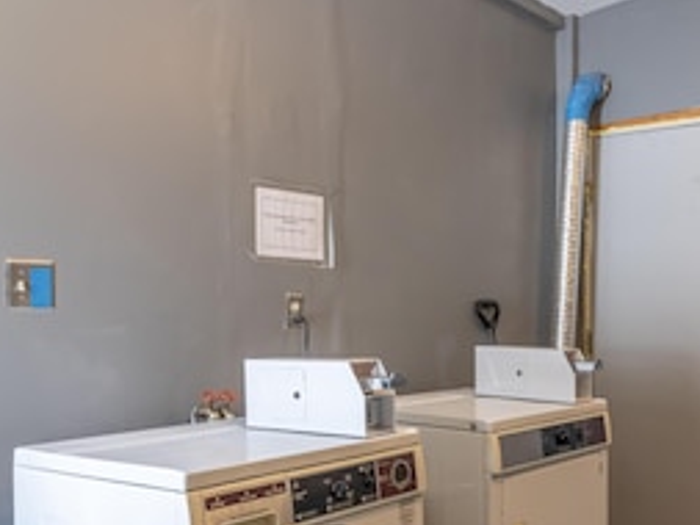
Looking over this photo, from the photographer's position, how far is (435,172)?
3326 mm

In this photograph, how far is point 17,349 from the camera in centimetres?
211

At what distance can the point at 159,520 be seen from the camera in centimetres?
151

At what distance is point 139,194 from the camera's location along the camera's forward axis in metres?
2.38

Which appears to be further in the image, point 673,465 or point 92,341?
point 673,465

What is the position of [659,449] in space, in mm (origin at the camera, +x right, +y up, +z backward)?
(1440, -865, -3419)

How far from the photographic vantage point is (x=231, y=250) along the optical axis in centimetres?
257

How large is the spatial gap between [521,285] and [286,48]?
1.60 meters

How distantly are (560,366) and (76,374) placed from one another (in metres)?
1.49

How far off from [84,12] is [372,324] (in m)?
1.35

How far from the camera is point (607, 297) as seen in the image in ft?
12.1

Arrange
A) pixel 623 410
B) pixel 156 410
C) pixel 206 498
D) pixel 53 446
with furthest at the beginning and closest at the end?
1. pixel 623 410
2. pixel 156 410
3. pixel 53 446
4. pixel 206 498

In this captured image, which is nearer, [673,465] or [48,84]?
[48,84]

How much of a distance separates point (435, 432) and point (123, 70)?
53.0 inches

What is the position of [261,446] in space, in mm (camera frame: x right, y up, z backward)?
(-194, -426, -1820)

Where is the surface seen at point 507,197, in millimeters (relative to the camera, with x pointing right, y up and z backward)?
(749, 293, -3681)

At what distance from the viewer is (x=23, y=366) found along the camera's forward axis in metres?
2.11

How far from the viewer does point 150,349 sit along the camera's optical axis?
7.73ft

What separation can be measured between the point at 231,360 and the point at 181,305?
24 cm

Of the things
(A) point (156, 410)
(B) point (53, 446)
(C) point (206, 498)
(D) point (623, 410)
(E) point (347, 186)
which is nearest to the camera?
(C) point (206, 498)

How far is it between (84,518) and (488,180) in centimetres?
239

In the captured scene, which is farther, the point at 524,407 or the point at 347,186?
the point at 347,186

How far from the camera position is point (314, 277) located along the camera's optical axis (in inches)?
110
